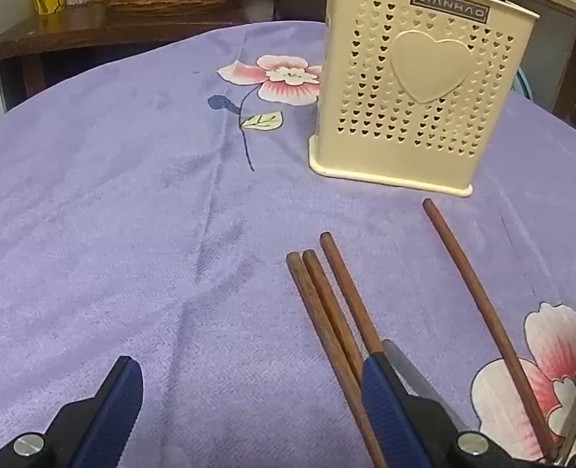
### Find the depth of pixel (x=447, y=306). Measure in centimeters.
Its depth is about 22.4 cm.

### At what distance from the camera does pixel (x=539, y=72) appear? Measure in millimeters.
Estimated at 1090 mm.

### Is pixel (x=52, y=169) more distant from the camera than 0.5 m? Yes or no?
No.

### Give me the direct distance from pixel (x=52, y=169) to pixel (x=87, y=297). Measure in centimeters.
Roughly 13.8 cm in a straight line.

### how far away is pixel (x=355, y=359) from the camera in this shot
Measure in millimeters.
187 mm from the camera.

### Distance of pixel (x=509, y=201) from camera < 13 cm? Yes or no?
No.

